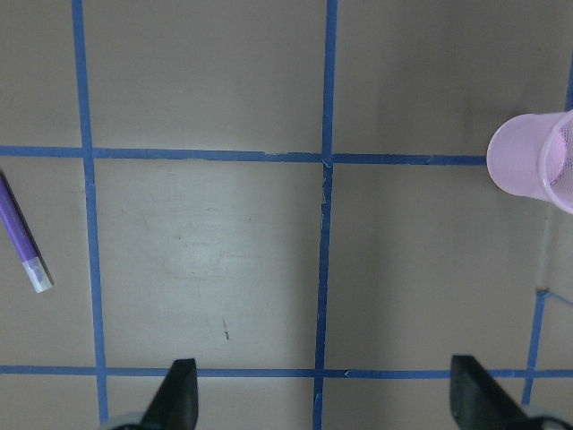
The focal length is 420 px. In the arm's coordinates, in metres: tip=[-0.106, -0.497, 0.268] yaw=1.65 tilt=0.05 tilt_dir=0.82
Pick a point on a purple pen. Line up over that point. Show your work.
Purple pen: at (16, 230)
Spot straight below the gripper: (294, 232)
Error right in the picture ≈ -0.281 m
Error up in the picture ≈ 0.010 m
Picture right, in the arm's axes = (cos(yaw), sin(yaw)) = (cos(1.65), sin(1.65)) = (-0.079, 0.997)
Picture up, in the arm's axes = (-sin(yaw), cos(yaw)) = (-0.997, -0.079)
Move = error right * picture right + error up * picture up = -0.281 * (-0.079, 0.997) + 0.010 * (-0.997, -0.079) = (0.012, -0.281) m
Goal = tip + move = (-0.106, -0.497) + (0.012, -0.281) = (-0.094, -0.778) m
Length of the move = sqrt(0.012^2 + (-0.281)^2) = 0.281 m
Already lined up (within 0.02 m)? 0.281 >= 0.02, so no
